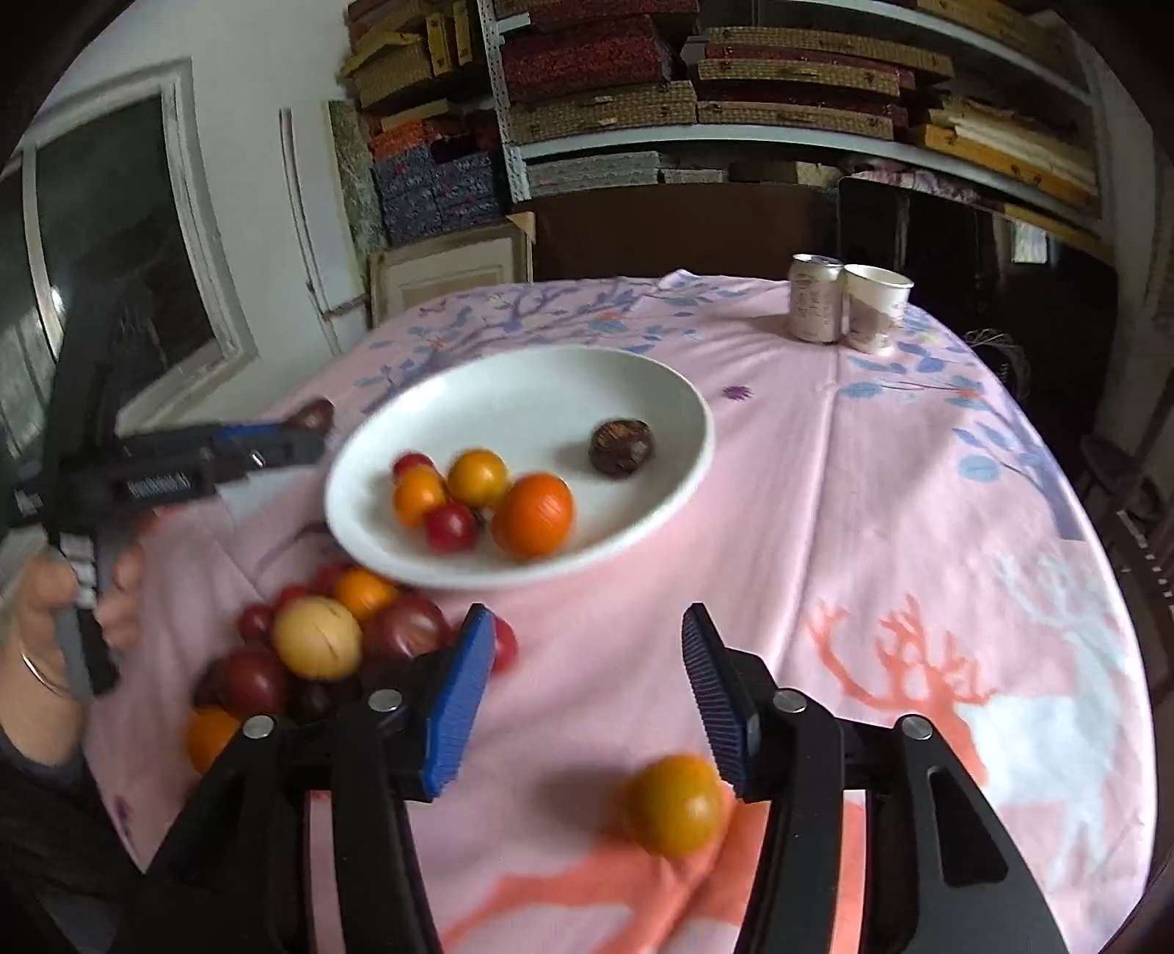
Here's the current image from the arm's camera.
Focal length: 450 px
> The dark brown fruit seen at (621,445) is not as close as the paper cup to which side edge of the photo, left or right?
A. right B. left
A. right
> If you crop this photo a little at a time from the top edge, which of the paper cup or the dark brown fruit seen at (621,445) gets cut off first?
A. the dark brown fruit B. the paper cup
B. the paper cup
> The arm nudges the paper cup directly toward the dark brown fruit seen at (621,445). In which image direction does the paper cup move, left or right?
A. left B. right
A. left
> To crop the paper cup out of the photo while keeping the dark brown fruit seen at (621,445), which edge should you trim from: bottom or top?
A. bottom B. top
B. top
